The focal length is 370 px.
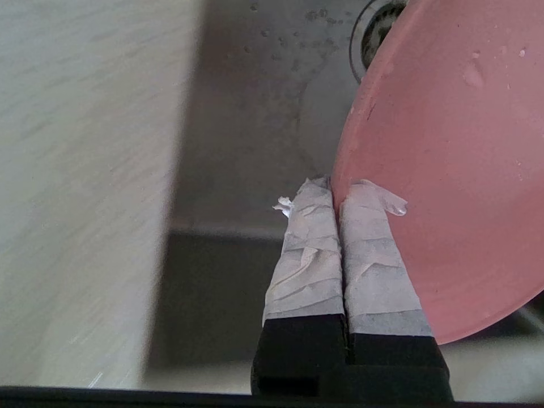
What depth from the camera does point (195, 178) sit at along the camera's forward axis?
1.412 ft

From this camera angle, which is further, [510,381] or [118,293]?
[510,381]

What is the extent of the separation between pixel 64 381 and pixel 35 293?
0.072m

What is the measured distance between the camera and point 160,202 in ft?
0.672

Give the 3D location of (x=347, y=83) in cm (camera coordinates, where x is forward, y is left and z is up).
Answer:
(44.9, -9.3, 14.9)

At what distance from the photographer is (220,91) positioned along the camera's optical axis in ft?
1.316

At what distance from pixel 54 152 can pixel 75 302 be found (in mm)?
89

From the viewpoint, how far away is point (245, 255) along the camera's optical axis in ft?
1.489

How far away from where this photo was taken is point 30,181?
0.579 ft

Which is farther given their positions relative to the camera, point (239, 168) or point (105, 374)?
point (239, 168)

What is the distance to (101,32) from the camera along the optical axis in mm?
165

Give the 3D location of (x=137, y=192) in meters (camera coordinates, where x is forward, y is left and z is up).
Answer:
(0.197, 0.070, 0.006)

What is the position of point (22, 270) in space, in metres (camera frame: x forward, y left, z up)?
(0.193, 0.126, -0.034)

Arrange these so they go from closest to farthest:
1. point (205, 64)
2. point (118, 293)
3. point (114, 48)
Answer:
point (114, 48) → point (118, 293) → point (205, 64)

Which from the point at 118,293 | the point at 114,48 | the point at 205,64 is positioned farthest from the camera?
the point at 205,64

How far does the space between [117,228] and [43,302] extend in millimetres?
58

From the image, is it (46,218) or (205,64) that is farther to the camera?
(205,64)

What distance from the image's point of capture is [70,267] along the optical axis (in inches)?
7.94

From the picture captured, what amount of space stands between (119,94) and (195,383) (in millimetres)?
217

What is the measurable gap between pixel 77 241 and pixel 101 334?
0.073 m

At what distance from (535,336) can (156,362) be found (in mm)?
472

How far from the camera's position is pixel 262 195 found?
47.0 centimetres

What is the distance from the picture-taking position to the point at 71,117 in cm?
17.2
